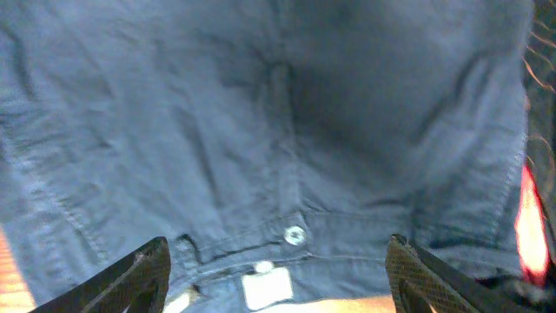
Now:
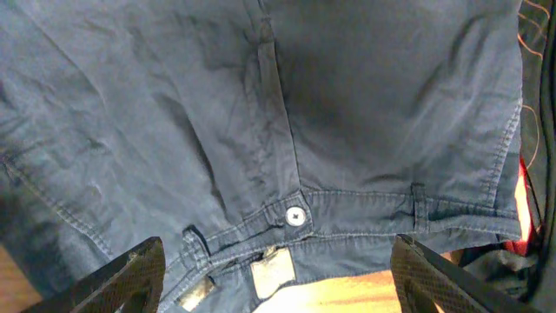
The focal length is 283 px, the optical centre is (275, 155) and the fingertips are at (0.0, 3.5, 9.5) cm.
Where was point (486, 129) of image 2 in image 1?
[490, 161]
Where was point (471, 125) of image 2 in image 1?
[474, 156]
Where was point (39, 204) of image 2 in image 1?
[41, 195]
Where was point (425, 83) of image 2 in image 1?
[430, 112]
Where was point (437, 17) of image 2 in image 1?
[444, 51]
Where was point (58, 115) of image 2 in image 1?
[74, 112]
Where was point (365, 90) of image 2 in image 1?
[373, 115]
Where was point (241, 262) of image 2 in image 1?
[233, 273]
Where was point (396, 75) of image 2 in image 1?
[403, 103]
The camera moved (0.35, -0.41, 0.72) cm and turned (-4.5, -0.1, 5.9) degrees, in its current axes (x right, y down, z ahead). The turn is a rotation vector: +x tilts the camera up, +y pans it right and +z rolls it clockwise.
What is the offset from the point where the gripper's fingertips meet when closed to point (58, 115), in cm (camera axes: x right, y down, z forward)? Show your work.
Same point in image 1: (74, 112)
Lens distortion: small
Without the rotation = (74, 112) rotated by (4.5, 0.1, -5.9) degrees = (68, 110)
Shift in x = 68 - 58 = 10 px
Pixels from centre = 68 - 275 = -207 px
Depth = (focal length * move right - pixels from centre * move ahead) / shift = (283 * 0.35 - (-207) * 0.72) / 10 = (99.05 - (-149.04)) / 10 = 248.09 / 10 = 24.8 cm
Right of the camera ≈ -19.3 cm
Down from the camera ≈ -3.6 cm
Offset = (right, down, depth) - fingertips = (-19.3, -3.6, 24.8) - (0.0, 3.5, 9.5) = (-19.3, -7.1, 15.3) cm
Between the fingers? no
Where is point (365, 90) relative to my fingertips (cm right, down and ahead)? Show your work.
Same point in image 1: (373, 115)
Lens distortion: small
Without the rotation = (373, 115) rotated by (4.5, 0.1, -5.9) degrees = (369, 82)
Shift in y = 82 - 90 = -8 px, too small to triangulate
Depth by eye ≈ 24.9 cm
Right of the camera = (x - centre x) * depth / focal length = (365 - 275) * 24.9 / 283 = 7.9 cm
Down from the camera = (y - centre y) * depth / focal length = (90 - 155) * 24.9 / 283 = -5.7 cm
Offset = (right, down, depth) - fingertips = (7.9, -5.7, 24.9) - (0.0, 3.5, 9.5) = (7.9, -9.2, 15.4) cm
Between the fingers? no
